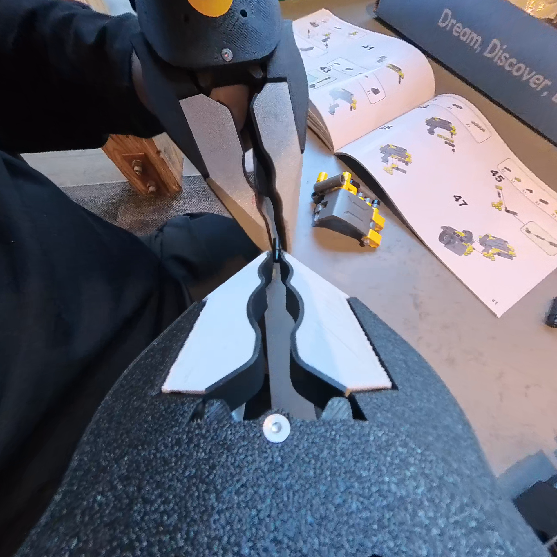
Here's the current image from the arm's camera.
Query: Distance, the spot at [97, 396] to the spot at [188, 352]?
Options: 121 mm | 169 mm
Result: 121 mm
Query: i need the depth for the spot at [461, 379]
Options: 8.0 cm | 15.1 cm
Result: 15.1 cm
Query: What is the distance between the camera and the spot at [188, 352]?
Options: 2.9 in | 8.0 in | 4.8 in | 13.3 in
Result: 2.9 in
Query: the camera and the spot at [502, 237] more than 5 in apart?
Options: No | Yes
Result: Yes
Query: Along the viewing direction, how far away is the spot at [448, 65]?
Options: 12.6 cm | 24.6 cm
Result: 24.6 cm
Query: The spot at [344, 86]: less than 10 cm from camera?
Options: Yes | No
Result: No
